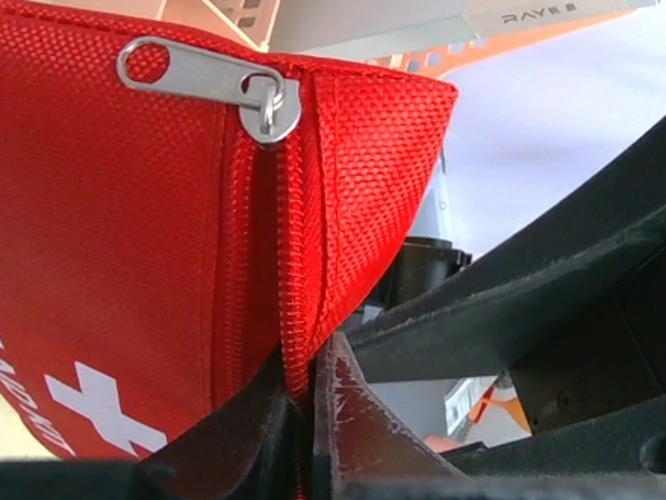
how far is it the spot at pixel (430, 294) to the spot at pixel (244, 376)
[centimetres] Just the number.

5.5

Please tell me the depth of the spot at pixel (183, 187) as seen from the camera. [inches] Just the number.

4.6

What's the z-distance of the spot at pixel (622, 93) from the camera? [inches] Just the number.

28.3

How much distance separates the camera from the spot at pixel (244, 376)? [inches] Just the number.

5.5

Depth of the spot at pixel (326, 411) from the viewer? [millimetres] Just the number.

97

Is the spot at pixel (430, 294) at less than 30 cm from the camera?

Yes

